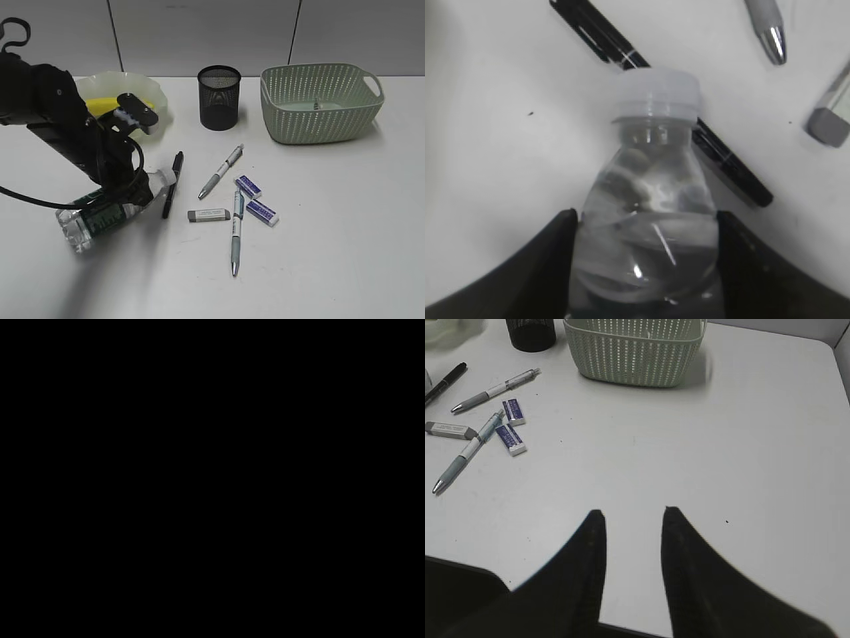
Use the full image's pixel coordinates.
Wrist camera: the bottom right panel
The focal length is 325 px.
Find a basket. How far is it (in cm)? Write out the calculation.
Position in the image: (634, 349)
Endpoints: (571, 353), (695, 353)
Size in the image = 695 - 571 = 124 px
Physical size: about 18.5 cm
Distance from the camera = focal length * physical size / size in the image = 325 * 18.5 / 124 = 48.5 cm
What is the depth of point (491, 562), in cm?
33.6
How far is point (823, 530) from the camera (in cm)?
38.2
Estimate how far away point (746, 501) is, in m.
0.400
